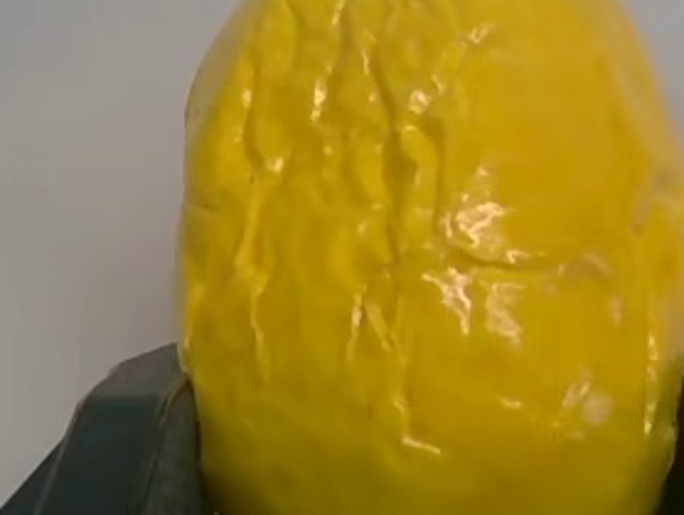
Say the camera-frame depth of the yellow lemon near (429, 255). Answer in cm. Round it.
8
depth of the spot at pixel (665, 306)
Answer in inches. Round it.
3
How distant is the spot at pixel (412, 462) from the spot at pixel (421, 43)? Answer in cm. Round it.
3
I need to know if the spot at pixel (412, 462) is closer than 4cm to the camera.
no
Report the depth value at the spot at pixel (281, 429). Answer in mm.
77
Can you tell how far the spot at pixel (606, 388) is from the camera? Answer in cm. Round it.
7
